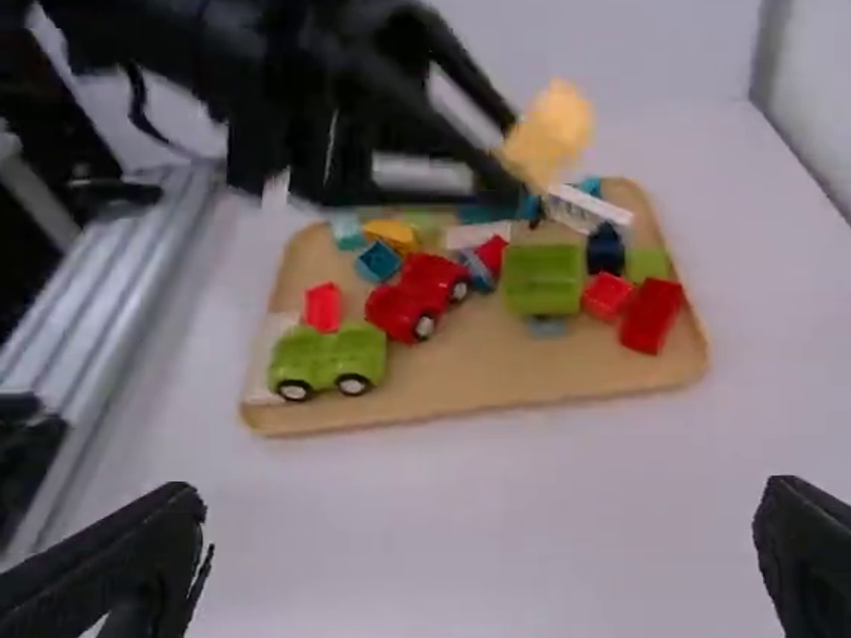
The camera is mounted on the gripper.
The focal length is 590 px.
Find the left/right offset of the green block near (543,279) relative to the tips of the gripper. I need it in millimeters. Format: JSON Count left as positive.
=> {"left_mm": -51}
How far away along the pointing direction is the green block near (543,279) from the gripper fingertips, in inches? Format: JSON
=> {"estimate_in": 14.8}
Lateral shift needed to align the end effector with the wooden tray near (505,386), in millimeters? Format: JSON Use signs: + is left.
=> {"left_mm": -19}
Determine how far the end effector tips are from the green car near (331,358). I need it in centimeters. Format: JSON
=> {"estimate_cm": 40.8}
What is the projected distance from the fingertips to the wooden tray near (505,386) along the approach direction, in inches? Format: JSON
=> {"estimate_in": 12.4}
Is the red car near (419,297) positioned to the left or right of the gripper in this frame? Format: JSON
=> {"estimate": "left"}
